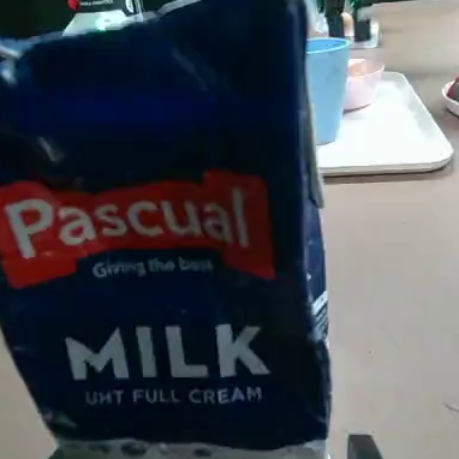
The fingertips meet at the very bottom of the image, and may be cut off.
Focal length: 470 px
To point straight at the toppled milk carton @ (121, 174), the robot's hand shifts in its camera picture up.
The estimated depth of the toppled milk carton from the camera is seventy-four millimetres.
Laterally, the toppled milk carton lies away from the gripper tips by twelve millimetres to the left.
